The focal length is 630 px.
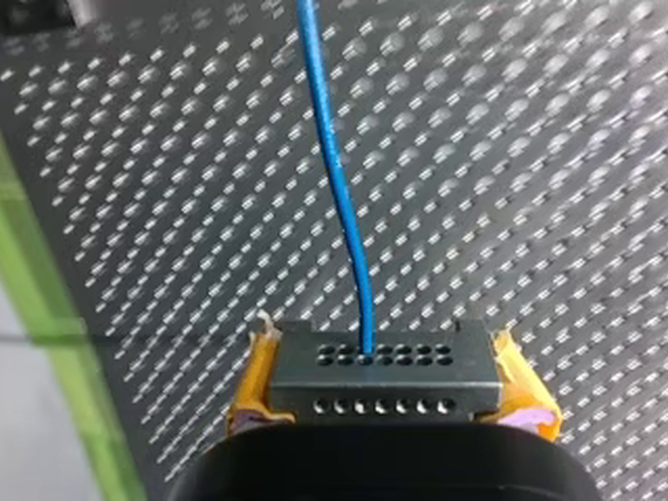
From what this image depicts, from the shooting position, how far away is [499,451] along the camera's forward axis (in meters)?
0.079

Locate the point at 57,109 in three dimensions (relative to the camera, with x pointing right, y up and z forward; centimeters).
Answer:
(-16.3, 8.3, 38.8)

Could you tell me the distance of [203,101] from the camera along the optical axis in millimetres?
363

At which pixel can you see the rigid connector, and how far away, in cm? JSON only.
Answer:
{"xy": [389, 380], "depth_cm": 10.9}

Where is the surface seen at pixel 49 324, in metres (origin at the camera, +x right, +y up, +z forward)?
(-0.206, -0.054, 0.470)

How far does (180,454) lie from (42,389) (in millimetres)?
118

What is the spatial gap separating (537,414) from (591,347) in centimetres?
28.9

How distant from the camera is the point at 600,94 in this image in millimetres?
309

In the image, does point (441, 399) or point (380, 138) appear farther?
point (380, 138)

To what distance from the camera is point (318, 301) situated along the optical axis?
40.6 cm

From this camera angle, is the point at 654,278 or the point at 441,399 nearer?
the point at 441,399

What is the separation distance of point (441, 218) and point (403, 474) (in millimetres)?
291

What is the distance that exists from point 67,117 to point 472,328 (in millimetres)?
340

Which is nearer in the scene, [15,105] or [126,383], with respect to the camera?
[15,105]

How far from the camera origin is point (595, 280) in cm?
35.4

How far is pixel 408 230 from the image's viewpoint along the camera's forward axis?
36.7 cm

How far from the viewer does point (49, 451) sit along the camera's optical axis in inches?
21.31

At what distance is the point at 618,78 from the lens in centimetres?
30.5
